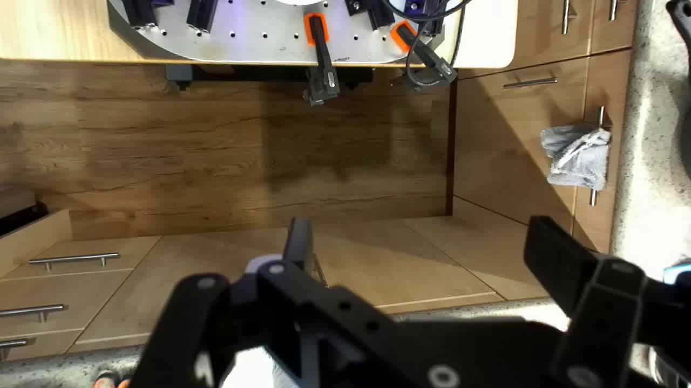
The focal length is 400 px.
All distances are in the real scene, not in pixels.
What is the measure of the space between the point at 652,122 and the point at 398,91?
87.1 centimetres

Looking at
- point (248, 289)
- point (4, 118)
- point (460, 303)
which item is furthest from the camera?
point (4, 118)

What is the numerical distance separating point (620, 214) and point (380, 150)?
0.879 meters

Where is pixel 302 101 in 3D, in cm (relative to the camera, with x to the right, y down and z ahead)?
(-16.3, -33.5, 142.0)

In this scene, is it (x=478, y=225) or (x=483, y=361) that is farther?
(x=478, y=225)

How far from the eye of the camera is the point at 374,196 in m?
1.559

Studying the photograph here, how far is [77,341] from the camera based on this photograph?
26.24 inches

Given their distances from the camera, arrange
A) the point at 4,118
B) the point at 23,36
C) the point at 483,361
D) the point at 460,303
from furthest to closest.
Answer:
1. the point at 4,118
2. the point at 460,303
3. the point at 23,36
4. the point at 483,361

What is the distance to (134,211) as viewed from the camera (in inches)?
54.45

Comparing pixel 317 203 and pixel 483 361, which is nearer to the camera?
pixel 483 361

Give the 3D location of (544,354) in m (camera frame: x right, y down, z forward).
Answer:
(0.043, 0.035, 0.086)

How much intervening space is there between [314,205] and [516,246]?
0.731 metres

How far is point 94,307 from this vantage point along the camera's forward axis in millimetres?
795

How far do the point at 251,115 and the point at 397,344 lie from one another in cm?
139.8

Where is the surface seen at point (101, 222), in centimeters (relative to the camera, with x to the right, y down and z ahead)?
(-84.8, 9.7, 136.5)

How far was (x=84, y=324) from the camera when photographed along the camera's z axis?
0.728m

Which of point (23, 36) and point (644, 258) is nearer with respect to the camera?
point (23, 36)

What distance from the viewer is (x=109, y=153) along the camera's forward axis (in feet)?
4.360

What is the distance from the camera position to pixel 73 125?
129.3cm

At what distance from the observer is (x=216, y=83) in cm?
135.3

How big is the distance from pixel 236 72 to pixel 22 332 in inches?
33.64

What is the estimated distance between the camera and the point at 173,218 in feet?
4.653

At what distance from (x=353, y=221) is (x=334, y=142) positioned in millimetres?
304
